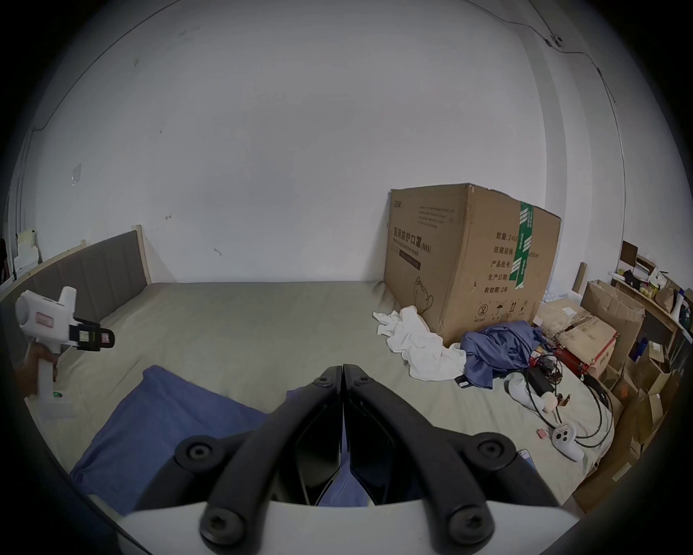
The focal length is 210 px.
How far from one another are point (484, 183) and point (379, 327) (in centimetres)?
110.6

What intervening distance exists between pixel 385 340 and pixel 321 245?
609mm

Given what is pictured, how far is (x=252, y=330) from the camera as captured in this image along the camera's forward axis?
633 millimetres

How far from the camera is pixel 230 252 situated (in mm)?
989

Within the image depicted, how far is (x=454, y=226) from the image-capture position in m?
0.491

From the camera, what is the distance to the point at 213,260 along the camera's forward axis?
98.9cm

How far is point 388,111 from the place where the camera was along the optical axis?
2.694ft

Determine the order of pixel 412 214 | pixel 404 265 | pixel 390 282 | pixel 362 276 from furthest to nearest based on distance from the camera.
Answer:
pixel 362 276, pixel 390 282, pixel 404 265, pixel 412 214

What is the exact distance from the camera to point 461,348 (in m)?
0.501

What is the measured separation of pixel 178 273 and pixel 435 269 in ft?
4.447

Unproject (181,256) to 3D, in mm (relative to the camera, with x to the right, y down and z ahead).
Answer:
(-972, -130, 947)

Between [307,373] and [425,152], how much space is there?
114.1 centimetres

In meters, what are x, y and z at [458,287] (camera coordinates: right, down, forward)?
(0.307, 0.025, 0.509)

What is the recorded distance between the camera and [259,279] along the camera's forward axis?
106.1 centimetres

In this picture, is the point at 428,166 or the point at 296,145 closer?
the point at 296,145

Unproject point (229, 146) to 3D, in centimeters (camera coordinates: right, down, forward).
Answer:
(-59.7, -66.9, 79.4)

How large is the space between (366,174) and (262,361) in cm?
92.4

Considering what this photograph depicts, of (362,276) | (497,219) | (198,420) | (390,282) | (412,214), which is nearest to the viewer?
(198,420)

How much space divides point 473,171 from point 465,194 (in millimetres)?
829

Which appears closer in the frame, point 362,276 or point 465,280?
point 465,280

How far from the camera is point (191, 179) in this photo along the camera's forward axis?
814 millimetres

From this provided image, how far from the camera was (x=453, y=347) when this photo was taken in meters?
0.528

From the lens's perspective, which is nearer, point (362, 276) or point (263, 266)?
point (263, 266)
